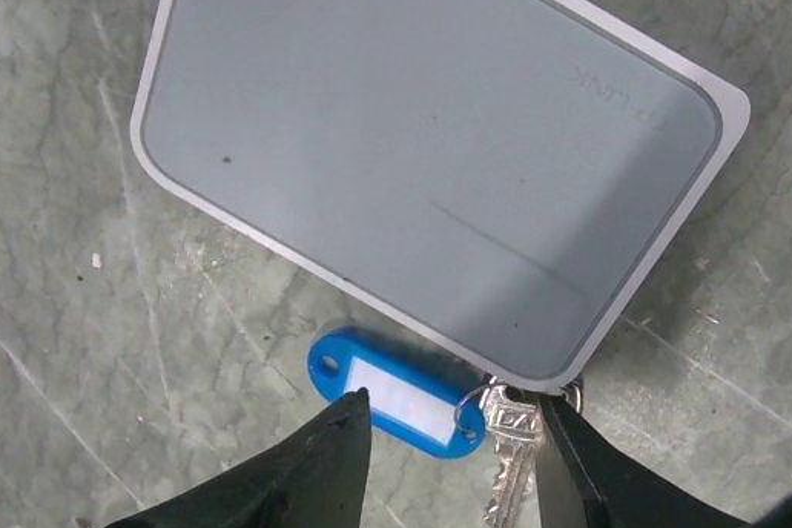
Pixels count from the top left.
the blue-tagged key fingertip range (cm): 2
